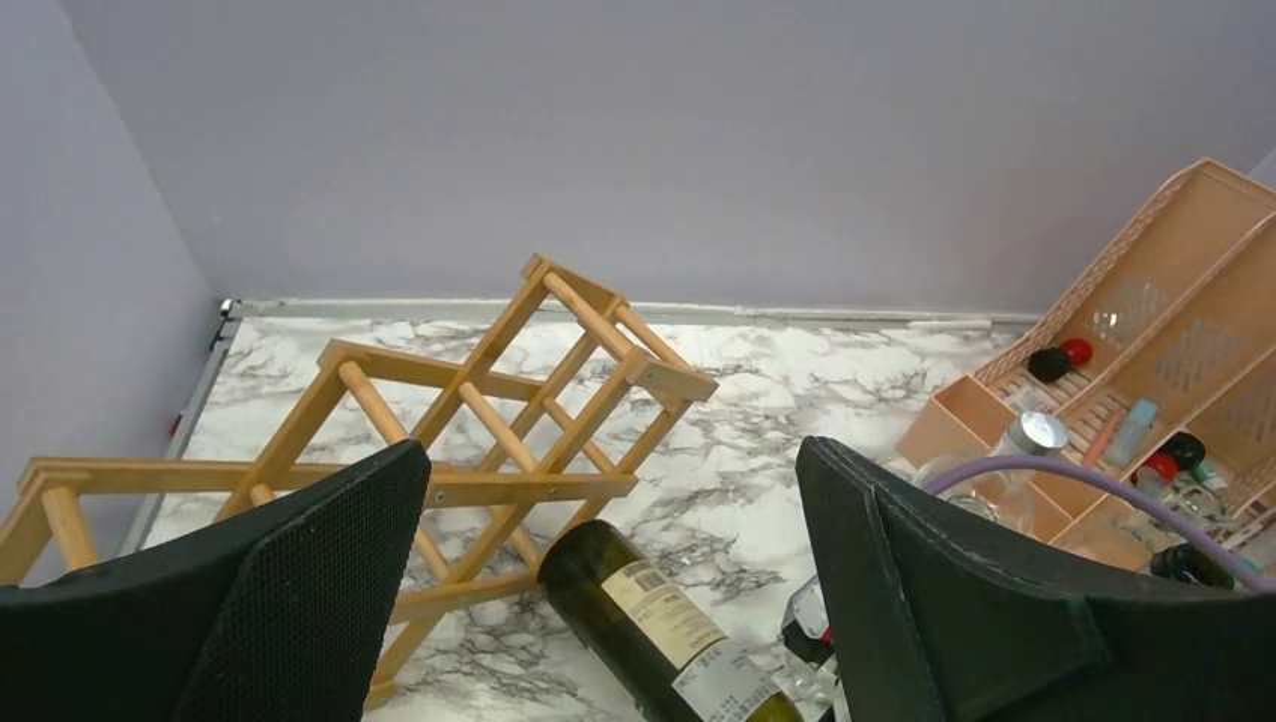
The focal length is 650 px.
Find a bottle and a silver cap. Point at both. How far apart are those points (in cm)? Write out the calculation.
Bottle: at (688, 673), depth ≈ 39.3 cm
Silver cap: at (1039, 435), depth ≈ 42.6 cm
Gap in the image plane ≈ 27.2 cm
Depth gap = 42.6 - 39.3 = 3.3 cm
Total distance = √(gap in the image plane² + depth gap²) = √(27.2² + 3.3²) = 27.4 cm
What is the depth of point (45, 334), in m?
0.50
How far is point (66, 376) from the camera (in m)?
0.52
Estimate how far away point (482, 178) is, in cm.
66.6
